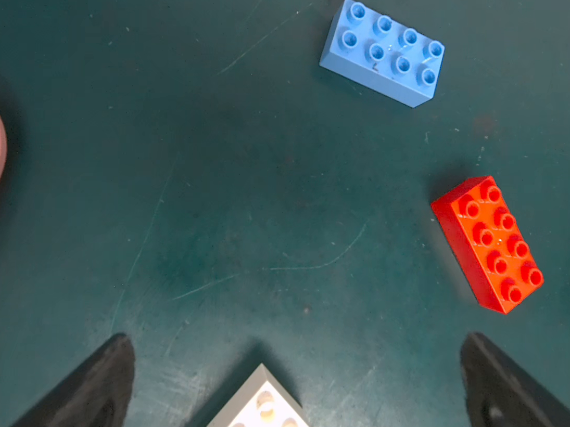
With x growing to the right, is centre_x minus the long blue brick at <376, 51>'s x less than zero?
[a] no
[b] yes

b

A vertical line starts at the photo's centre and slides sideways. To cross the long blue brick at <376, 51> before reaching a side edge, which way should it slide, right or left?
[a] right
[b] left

a

